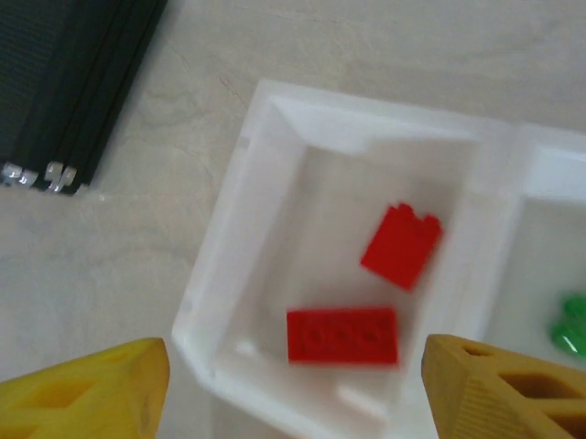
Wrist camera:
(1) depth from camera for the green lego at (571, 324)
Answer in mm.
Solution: Approximately 177 mm.
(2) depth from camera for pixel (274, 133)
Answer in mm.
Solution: Approximately 198 mm.
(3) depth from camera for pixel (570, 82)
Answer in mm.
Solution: Approximately 210 mm.
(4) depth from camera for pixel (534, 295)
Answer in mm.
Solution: Approximately 198 mm.
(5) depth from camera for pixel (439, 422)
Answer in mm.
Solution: Approximately 85 mm.
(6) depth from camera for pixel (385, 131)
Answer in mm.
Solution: Approximately 176 mm.
